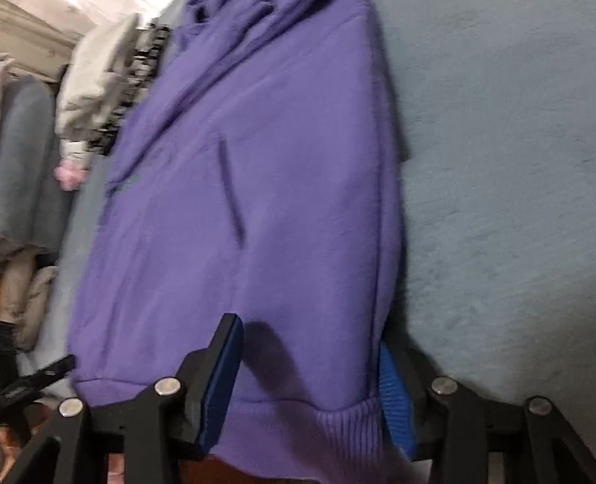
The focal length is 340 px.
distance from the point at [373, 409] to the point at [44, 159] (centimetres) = 122.6
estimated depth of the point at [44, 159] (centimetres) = 87.9
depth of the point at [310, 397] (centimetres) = 10.5
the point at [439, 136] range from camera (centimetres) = 12.3
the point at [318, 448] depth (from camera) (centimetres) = 10.1
